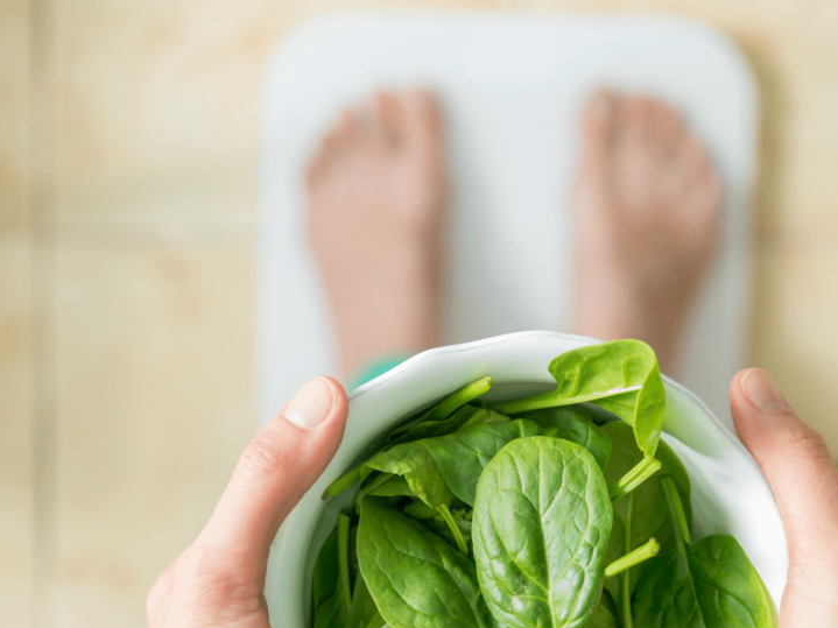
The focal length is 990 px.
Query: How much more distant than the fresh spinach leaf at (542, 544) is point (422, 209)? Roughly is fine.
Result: Point (422, 209) sits deeper in the scene than the fresh spinach leaf at (542, 544), by 249 mm.
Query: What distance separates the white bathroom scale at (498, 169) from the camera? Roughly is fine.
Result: Seen from the camera, the white bathroom scale at (498, 169) lies at a depth of 586 mm.
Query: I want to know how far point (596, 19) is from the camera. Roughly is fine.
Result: The camera is separated from point (596, 19) by 579 mm.
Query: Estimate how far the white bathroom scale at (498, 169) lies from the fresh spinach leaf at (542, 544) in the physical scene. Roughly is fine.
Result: The Euclidean distance from the fresh spinach leaf at (542, 544) to the white bathroom scale at (498, 169) measures 302 mm.
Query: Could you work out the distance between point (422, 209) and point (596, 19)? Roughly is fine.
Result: The estimated distance from point (596, 19) to point (422, 209) is 149 mm.
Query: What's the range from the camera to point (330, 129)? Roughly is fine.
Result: Along the camera's viewing axis, point (330, 129) is 594 mm out.
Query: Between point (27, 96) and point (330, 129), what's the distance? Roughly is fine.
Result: From point (27, 96) to point (330, 129) it is 189 mm.
